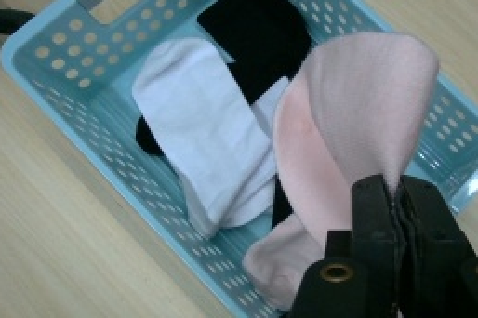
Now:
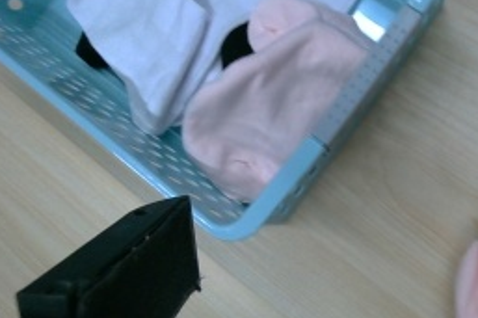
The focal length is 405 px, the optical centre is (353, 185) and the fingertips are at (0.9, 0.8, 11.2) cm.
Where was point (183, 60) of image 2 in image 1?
[244, 177]
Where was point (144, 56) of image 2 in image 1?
[205, 162]
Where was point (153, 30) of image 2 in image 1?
[218, 142]
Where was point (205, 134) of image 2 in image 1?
[263, 257]
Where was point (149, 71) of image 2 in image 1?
[209, 178]
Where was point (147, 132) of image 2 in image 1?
[204, 236]
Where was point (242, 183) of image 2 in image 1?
[281, 294]
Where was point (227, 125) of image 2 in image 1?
[282, 251]
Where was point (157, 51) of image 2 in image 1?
[219, 161]
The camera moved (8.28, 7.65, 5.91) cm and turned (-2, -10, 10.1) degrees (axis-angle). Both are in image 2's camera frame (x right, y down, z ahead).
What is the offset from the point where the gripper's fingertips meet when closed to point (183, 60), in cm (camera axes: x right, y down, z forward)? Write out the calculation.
Match in image 1: (244, 177)
Lens distortion: small
With the camera's turn undone = (244, 177) rotated by (2, 10, -10.1) degrees = (316, 176)
Shift in x = 316 - 183 = 133 px
Pixels from centre = 316 - 353 = -37 px
Depth = (focal length · move right - pixels from centre · move ahead) / shift = (405 · 8.28 - (-37) · 5.91) / 133 = (3353.4 - (-218.67)) / 133 = 3572.07 / 133 = 26.9 cm
Right of the camera ≈ -11.4 cm
Down from the camera ≈ -8.3 cm
Offset = (right, down, depth) - fingertips = (-11.4, -8.3, 26.9) - (0.9, 0.8, 11.2) = (-12.3, -9.1, 15.7) cm
Is that point where the fingertips would close? no
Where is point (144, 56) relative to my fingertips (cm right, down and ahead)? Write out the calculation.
Match in image 1: (205, 162)
Lens distortion: small
With the camera's turn undone = (205, 162) rotated by (2, 10, -10.1) degrees = (278, 168)
Shift in x = 278 - 144 = 134 px
Pixels from centre = 278 - 353 = -75 px
Depth = (focal length · move right - pixels from centre · move ahead) / shift = (405 · 8.28 - (-75) · 5.91) / 134 = (3353.4 - (-443.25)) / 134 = 3796.65 / 134 = 28.3 cm
Right of the camera ≈ -14.8 cm
Down from the camera ≈ -9.1 cm
Offset = (right, down, depth) - fingertips = (-14.8, -9.1, 28.3) - (0.9, 0.8, 11.2) = (-15.7, -9.9, 17.1) cm
Is that point where the fingertips would close? no
